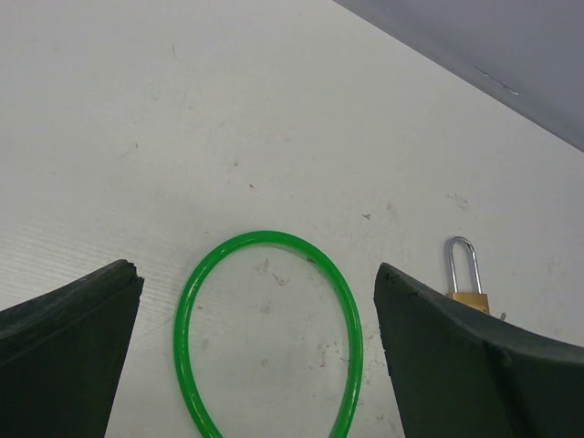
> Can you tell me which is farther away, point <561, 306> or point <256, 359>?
point <561, 306>
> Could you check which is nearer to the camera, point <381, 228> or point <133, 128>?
point <133, 128>
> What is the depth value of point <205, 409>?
32.1 cm
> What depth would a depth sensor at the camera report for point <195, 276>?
33.7 cm
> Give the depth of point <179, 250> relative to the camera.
34.7 cm
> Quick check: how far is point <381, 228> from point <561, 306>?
31.1 cm
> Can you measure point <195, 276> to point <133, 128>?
15.0 cm
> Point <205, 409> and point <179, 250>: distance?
13.6 cm
